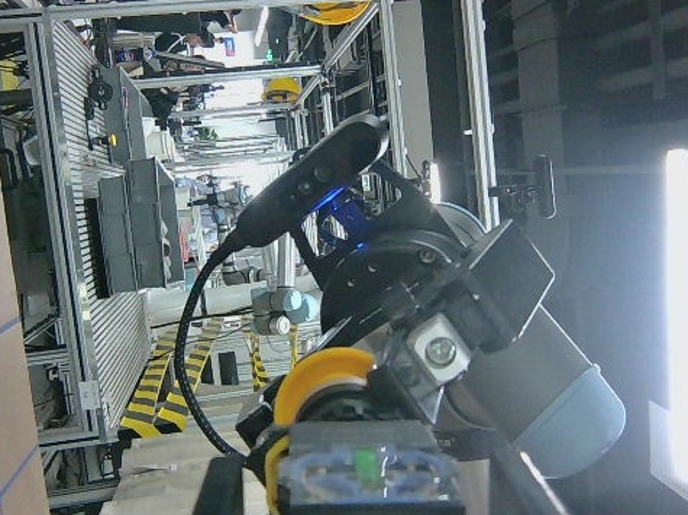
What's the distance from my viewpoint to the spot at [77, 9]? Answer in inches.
69.4 inches from the camera.
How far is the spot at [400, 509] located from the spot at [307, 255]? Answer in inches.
I get 8.0 inches.
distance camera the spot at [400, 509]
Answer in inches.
Around 5.5 inches.
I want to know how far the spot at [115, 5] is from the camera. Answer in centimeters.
It's roughly 177.2 centimeters from the lens.
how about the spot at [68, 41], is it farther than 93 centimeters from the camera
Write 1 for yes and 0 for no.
1
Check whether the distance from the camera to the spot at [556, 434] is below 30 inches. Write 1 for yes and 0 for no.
1
